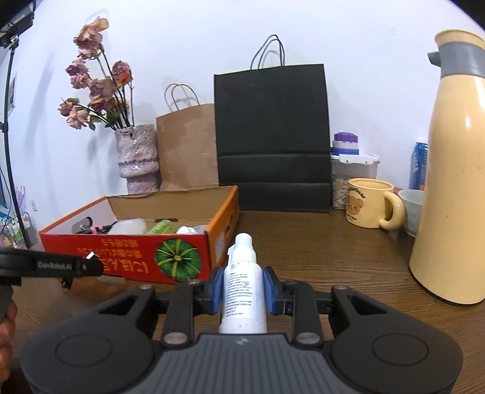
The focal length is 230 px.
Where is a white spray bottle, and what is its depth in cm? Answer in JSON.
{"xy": [243, 293], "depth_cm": 10.8}
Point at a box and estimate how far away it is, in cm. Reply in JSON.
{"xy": [174, 259], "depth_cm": 25.3}
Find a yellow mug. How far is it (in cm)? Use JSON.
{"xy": [372, 205], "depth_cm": 36.5}
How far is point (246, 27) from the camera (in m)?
0.465
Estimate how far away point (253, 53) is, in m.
0.496
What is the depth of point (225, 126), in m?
0.488
